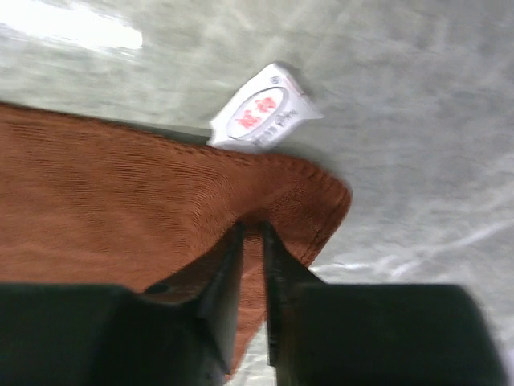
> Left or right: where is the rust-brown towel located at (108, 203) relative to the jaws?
left
